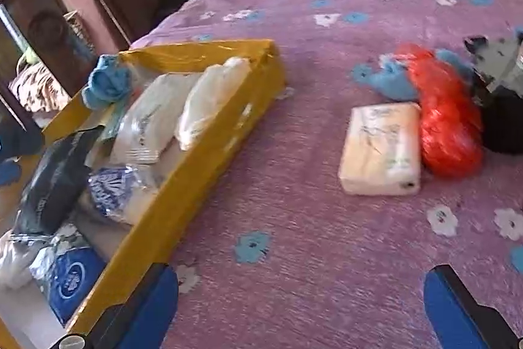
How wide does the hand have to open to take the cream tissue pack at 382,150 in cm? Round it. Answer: approximately 5 cm
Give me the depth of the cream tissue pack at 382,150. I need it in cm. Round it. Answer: approximately 22 cm
